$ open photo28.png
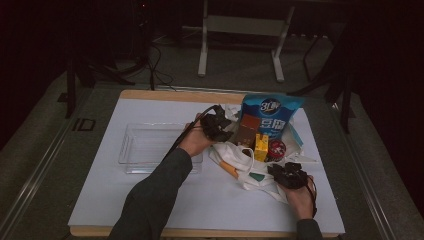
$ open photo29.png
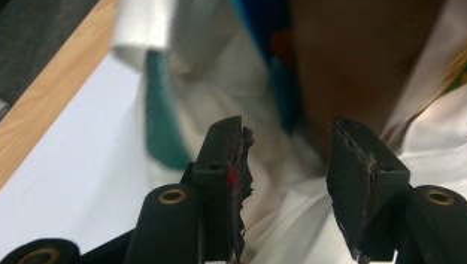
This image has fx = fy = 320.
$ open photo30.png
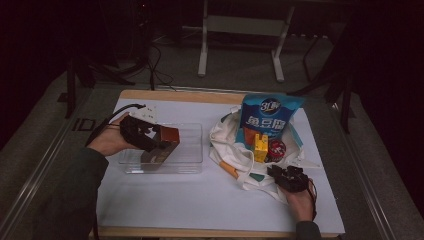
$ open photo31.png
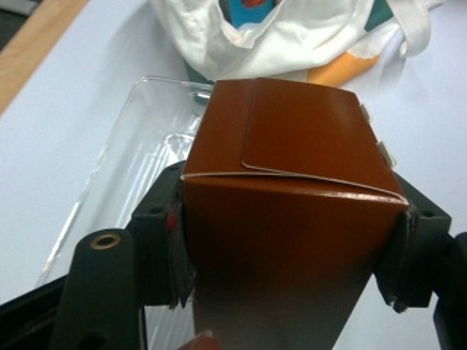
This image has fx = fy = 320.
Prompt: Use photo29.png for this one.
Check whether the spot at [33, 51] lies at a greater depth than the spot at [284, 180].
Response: Yes

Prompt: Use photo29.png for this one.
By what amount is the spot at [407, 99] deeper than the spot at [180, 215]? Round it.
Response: 3 centimetres

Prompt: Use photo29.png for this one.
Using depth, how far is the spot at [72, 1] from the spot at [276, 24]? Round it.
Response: 148 centimetres

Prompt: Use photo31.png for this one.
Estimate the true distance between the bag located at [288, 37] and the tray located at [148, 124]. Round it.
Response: 15 centimetres

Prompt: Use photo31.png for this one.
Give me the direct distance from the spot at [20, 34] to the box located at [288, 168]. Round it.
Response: 47 centimetres

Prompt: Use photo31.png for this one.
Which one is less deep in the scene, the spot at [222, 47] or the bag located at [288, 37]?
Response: The spot at [222, 47]

